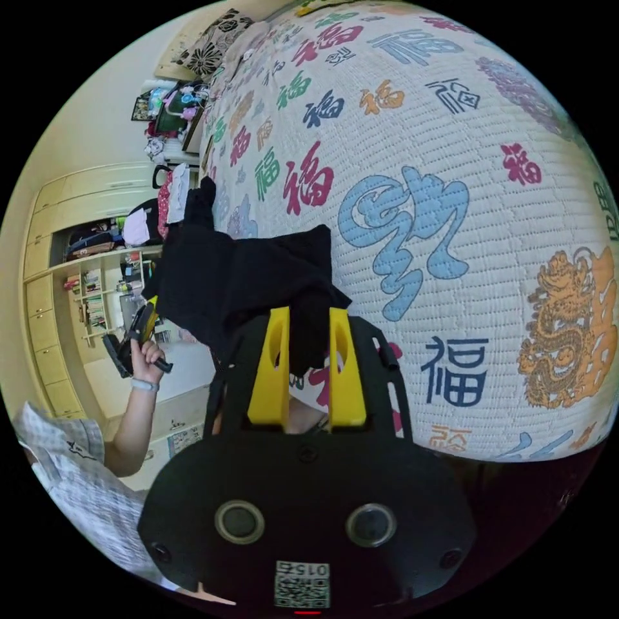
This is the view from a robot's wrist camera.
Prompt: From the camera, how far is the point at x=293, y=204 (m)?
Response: Depth: 0.248 meters.

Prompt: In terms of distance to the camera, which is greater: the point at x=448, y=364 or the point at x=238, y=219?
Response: It's the point at x=238, y=219.

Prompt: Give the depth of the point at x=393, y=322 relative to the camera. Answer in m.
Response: Around 0.182 meters.

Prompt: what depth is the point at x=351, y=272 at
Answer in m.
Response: 0.206 meters, roughly.

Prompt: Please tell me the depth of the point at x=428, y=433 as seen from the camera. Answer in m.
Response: Its depth is about 0.165 meters.

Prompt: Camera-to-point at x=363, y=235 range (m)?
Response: Maybe 0.184 meters.

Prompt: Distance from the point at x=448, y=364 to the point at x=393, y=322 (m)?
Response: Roughly 0.074 meters in a straight line.

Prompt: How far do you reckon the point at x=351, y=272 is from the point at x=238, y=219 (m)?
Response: It comes to 0.331 meters.

